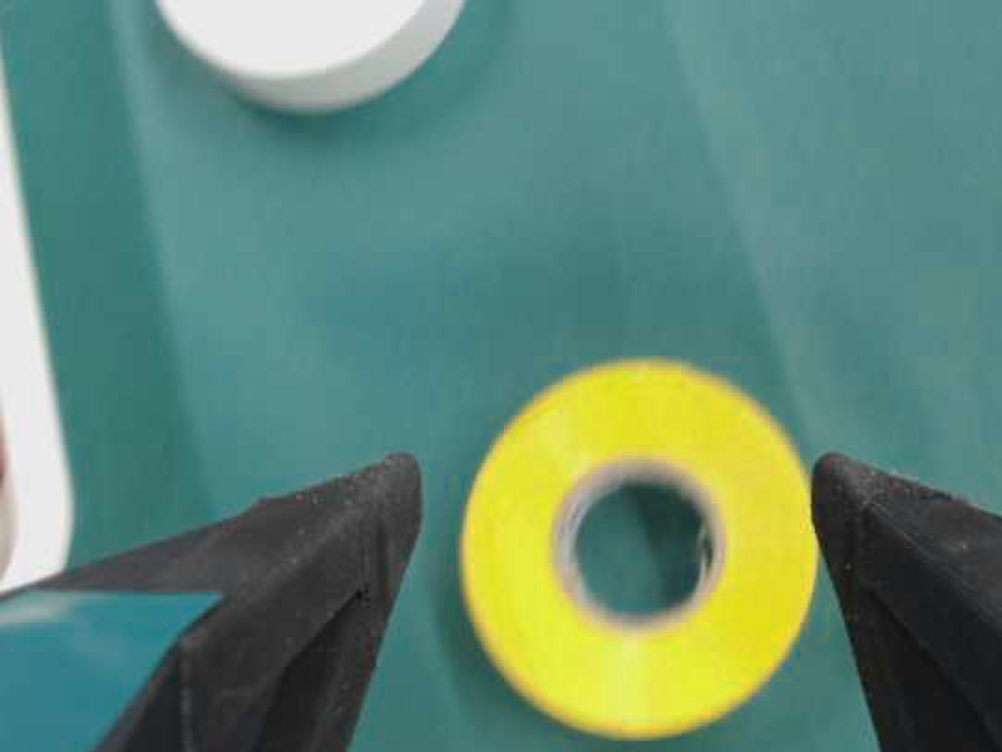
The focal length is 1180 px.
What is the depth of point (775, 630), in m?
0.24
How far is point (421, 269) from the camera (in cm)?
28.1
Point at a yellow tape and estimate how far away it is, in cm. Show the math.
Location: (619, 676)
Endpoints: (611, 365), (663, 734)
Apparent size = sqrt((663 - 611)**2 + (734 - 365)**2) = 373 px
True size ~ 7.7 cm
Depth = focal length * true size / apparent size = 1180 * 7.7 / 373 = 24.4 cm
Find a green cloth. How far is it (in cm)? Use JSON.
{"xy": [899, 217], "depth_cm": 26.9}
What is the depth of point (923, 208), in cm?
26.9
